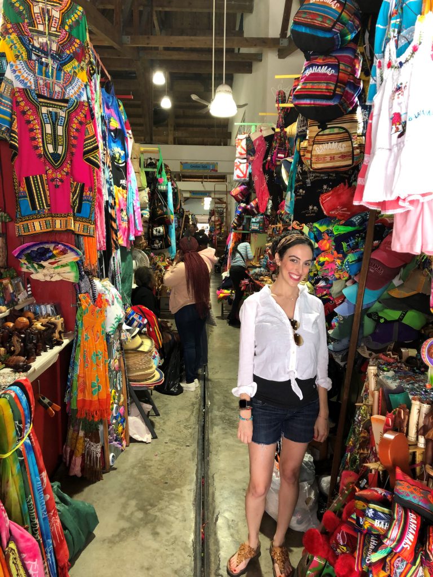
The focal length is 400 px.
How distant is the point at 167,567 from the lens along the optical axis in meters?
2.16

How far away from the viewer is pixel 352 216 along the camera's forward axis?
2.48 meters

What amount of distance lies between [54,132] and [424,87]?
2.13 meters

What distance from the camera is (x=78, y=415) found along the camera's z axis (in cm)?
272

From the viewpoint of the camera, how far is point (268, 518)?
254 cm

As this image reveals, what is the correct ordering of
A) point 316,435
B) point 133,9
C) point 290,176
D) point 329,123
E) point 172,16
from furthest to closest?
1. point 172,16
2. point 133,9
3. point 290,176
4. point 329,123
5. point 316,435

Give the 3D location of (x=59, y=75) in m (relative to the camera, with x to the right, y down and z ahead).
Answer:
(-1.01, -1.36, 2.57)

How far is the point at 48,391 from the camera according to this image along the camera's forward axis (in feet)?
8.98

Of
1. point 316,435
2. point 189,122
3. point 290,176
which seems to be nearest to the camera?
point 316,435

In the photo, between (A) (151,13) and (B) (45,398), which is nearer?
(B) (45,398)

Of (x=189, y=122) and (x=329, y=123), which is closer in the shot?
(x=329, y=123)

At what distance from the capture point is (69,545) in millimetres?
2115

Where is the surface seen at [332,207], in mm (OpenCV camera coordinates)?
(725, -510, 2506)

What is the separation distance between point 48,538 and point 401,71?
226 centimetres

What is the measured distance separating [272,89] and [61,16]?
4.39m

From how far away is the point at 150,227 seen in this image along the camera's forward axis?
6477 mm

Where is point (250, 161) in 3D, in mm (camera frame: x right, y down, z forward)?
(461, -1711, 5414)

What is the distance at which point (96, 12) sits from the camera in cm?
599

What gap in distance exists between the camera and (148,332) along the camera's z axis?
12.8 feet

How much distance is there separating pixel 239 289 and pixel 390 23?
572 centimetres

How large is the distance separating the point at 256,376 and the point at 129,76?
1334 cm

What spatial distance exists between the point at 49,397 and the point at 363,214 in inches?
94.2
